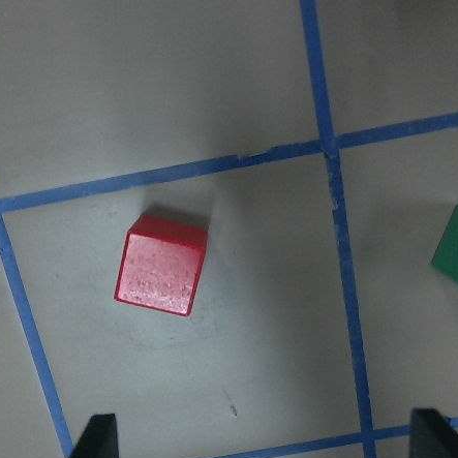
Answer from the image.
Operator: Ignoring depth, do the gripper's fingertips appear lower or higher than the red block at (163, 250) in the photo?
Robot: Lower
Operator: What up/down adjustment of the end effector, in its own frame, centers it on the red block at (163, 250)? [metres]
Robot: 0.042 up
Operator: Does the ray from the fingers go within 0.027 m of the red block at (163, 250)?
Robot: No
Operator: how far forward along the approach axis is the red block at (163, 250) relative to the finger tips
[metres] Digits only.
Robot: 0.137
